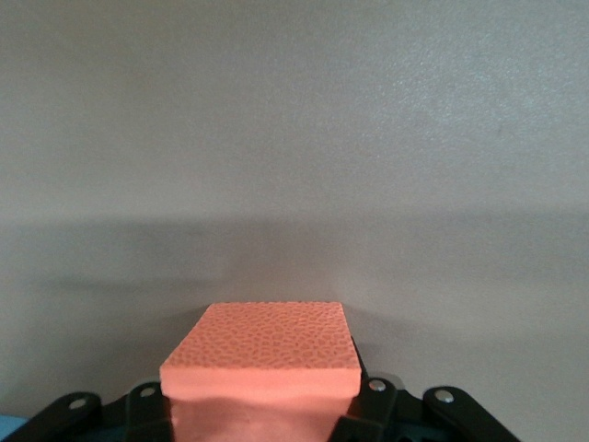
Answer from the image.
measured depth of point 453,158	0.149 m
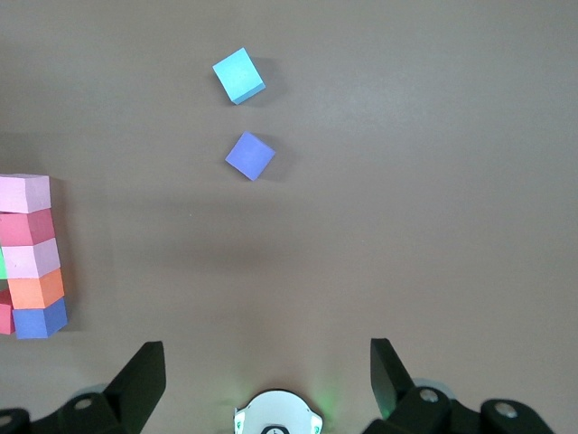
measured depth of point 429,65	0.596 m
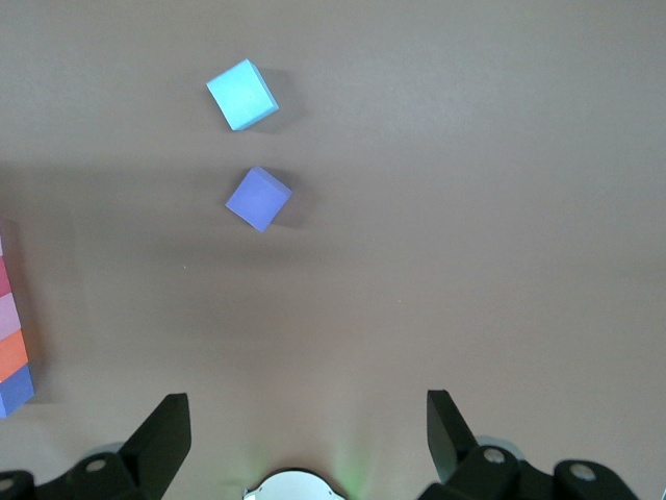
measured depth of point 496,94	0.535 m
